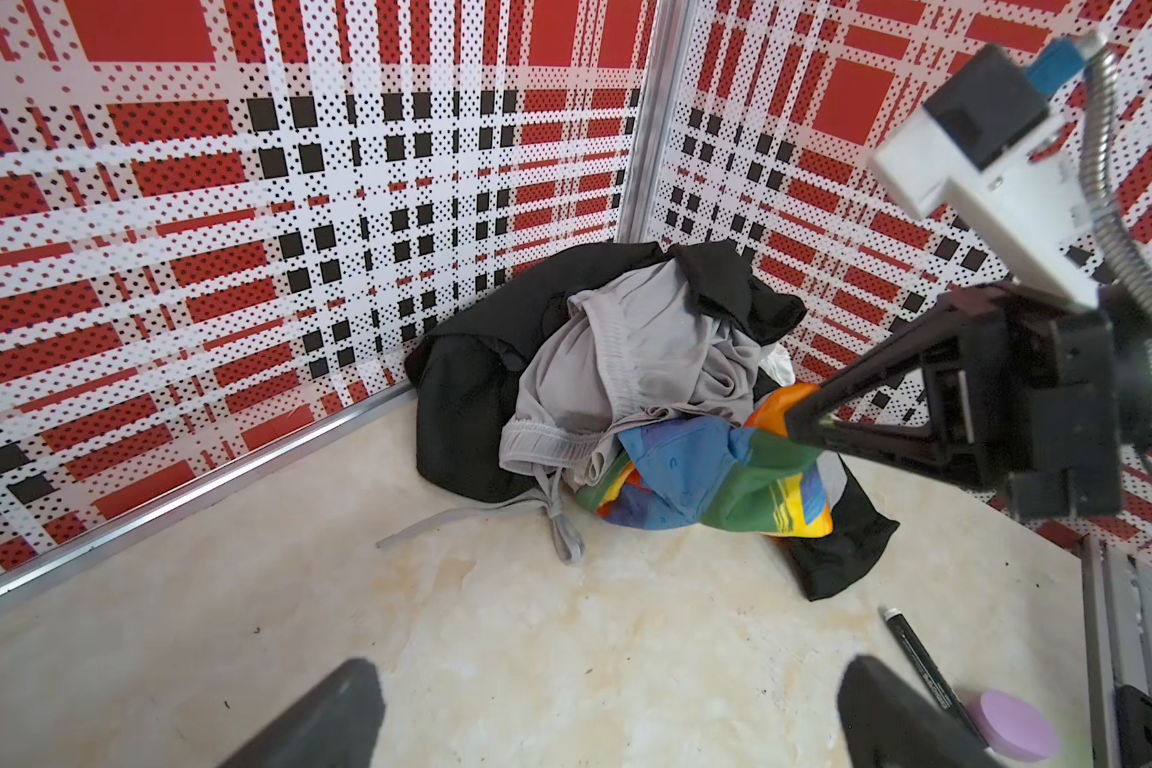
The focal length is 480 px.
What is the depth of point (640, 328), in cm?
45.7
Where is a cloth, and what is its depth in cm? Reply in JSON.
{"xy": [468, 361], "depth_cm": 48.9}
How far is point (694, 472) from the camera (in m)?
0.303
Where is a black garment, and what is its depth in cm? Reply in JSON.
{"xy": [829, 561], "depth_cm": 46.5}
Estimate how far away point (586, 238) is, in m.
0.754
